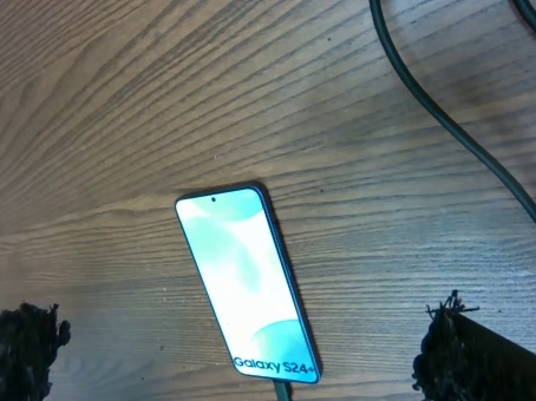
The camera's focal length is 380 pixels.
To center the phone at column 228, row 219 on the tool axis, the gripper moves 1 centimetre to the left and 6 centimetres down.
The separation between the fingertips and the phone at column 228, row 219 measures 17 centimetres.
